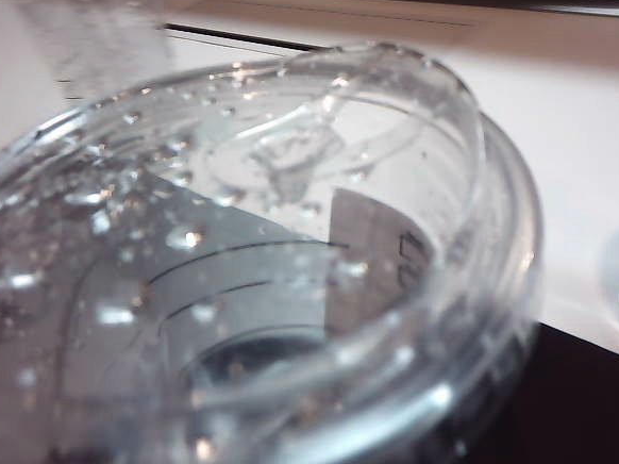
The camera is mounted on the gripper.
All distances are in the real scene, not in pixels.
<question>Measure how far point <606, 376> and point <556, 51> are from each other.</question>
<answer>It's about 29.5 cm.</answer>
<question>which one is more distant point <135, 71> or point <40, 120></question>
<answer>That would be point <40, 120>.</answer>
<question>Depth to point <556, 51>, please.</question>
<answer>About 38.7 cm from the camera.</answer>
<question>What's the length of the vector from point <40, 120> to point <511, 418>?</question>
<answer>45.8 cm</answer>
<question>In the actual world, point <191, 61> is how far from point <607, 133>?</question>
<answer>Estimated: 38.3 cm.</answer>
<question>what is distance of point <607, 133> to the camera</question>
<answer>Estimated at 30.3 cm.</answer>
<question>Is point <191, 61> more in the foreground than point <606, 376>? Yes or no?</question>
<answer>no</answer>
